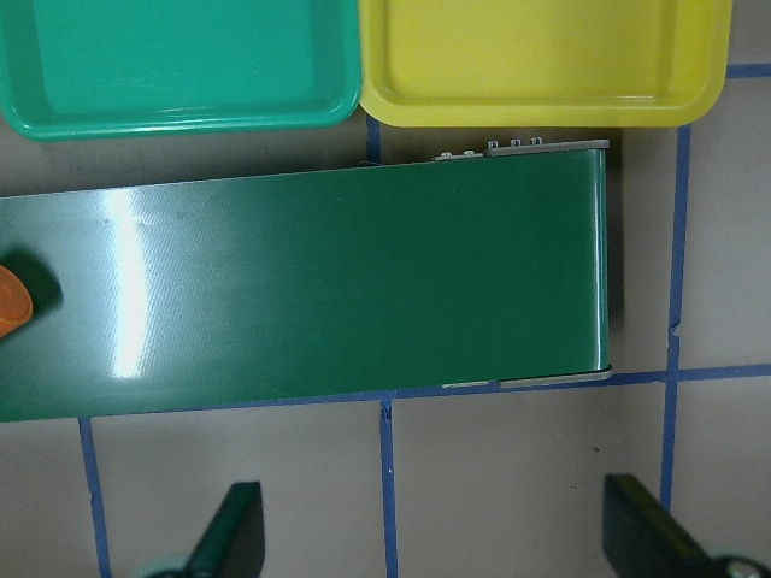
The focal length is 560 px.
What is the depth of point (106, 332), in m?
0.37
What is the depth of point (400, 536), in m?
0.48
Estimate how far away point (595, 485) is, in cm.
48.2
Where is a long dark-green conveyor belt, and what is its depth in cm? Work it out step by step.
Pixel: (207, 294)
Edge pixels: (35, 308), (605, 258)
Span in the image = sqrt((605 - 35)^2 + (308 - 258)^2) = 572 px
Actual span: about 38.1 cm
Distance from the camera = focal length * actual span / span in the image = 560 * 38.1 / 572 = 37.3 cm
